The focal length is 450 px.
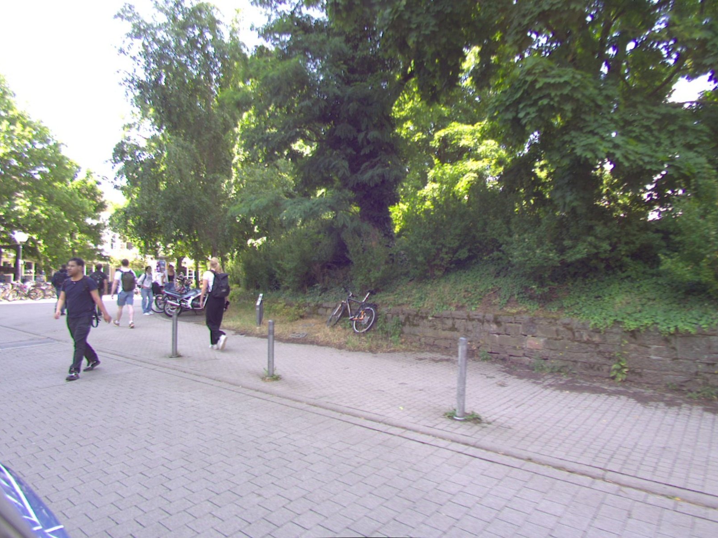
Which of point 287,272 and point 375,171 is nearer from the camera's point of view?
point 375,171

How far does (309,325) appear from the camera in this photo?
1124cm

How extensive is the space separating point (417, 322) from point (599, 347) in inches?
135

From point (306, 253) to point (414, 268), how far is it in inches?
148

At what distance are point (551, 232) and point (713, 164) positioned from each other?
2110 millimetres

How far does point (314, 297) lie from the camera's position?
40.7 feet

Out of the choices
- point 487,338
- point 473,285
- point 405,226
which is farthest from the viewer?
point 405,226

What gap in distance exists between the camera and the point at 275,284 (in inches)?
617

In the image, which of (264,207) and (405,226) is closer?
(264,207)

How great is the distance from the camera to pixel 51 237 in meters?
34.0

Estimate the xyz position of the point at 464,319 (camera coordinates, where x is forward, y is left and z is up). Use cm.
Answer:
(785, -187, -87)

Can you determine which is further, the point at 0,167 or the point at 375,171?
the point at 0,167

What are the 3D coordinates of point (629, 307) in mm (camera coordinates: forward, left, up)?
(5961, -3671, -506)

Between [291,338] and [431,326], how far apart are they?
131 inches

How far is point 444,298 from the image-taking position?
8.57 meters

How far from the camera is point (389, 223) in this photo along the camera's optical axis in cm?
1180

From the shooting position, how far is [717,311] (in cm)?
524

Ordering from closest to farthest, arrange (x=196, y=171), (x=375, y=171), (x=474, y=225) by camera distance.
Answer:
(x=474, y=225)
(x=375, y=171)
(x=196, y=171)

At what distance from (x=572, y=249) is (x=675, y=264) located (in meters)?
1.48

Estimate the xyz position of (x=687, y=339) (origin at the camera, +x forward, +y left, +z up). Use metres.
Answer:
(5.24, -3.93, -0.82)

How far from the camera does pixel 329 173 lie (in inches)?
440

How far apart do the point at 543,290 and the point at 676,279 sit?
1.88m

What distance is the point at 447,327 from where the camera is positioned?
26.6ft
